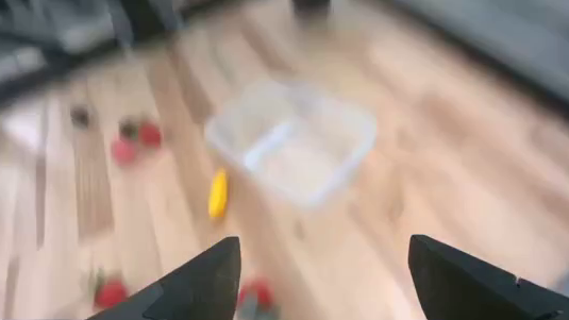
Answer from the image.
<question>In this image, how far are the gripper's fingertips from the red strawberry at (x=111, y=292)?
[A] 31.3 centimetres
[B] 8.2 centimetres
[C] 61.1 centimetres
[D] 16.1 centimetres</question>
<answer>[A] 31.3 centimetres</answer>
